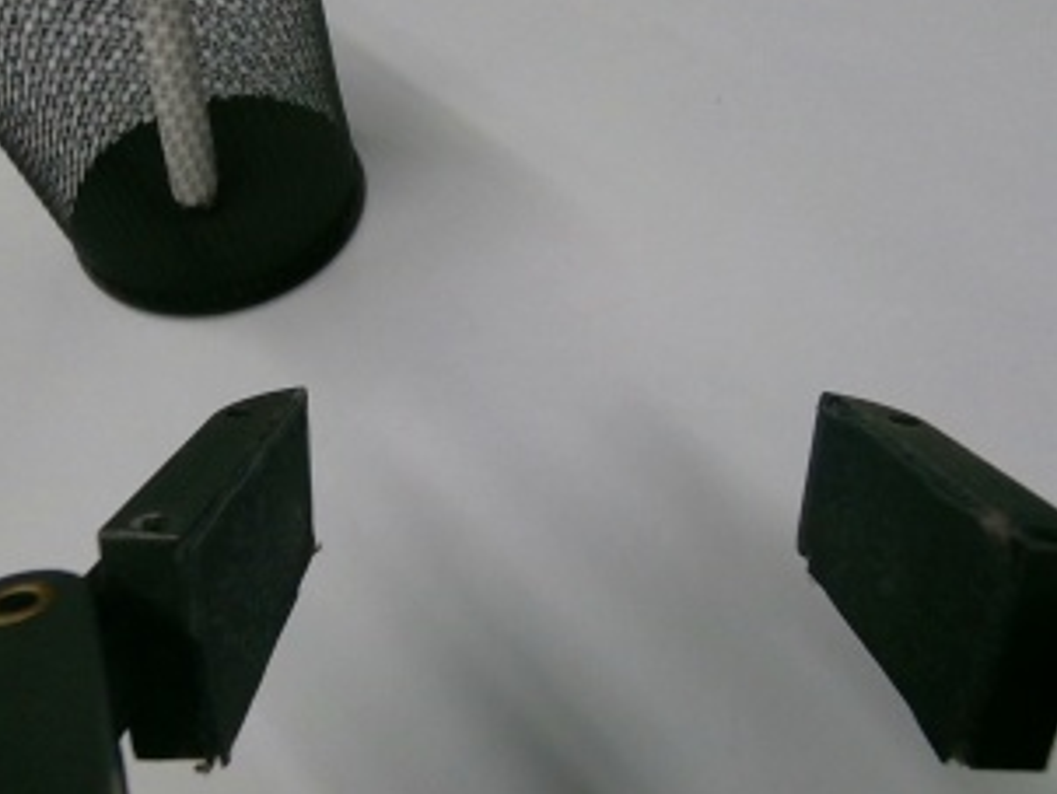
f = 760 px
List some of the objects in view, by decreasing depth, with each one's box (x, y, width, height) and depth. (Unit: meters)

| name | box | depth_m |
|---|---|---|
| black plastic part | [70, 98, 294, 217] | 0.201 |
| black plastic part | [94, 392, 221, 371] | 0.085 |

